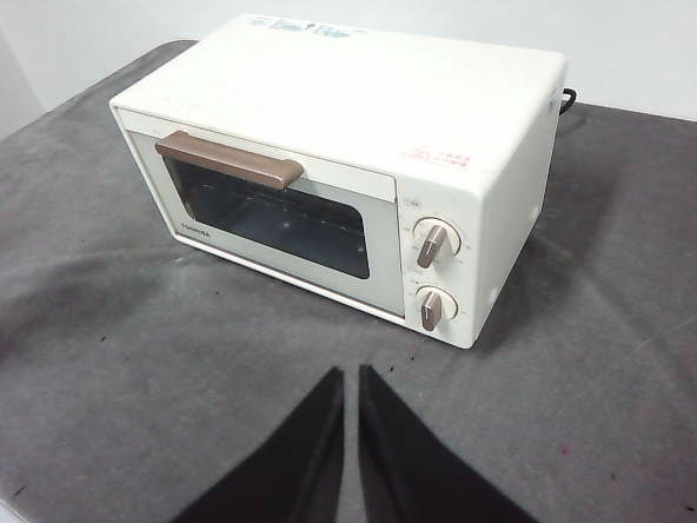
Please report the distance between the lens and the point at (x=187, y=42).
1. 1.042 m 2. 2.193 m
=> 1
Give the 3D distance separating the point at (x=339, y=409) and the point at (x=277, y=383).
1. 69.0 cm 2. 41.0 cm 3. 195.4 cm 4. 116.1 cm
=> 2
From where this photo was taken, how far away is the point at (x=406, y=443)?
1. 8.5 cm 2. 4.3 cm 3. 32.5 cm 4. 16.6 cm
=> 1
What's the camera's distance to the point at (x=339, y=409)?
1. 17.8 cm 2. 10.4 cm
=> 2
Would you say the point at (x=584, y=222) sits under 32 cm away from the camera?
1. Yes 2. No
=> 2
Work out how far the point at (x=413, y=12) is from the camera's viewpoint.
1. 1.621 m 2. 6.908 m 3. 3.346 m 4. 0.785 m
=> 4
